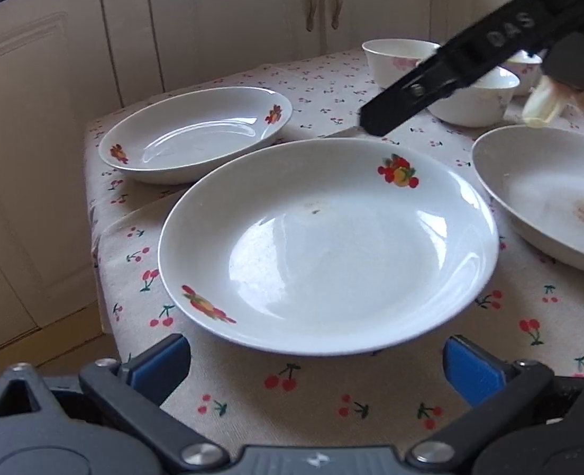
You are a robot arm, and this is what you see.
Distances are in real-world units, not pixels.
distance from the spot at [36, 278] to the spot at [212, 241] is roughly 71.7 cm
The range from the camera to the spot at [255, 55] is 77.2 cm.
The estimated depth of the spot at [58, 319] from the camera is 80.3 cm.
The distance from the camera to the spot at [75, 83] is 59.9 cm.
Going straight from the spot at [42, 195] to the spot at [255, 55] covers 52.1 cm.
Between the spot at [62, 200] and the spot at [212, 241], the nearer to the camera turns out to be the spot at [212, 241].
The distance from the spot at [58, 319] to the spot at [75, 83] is 53.3 cm.
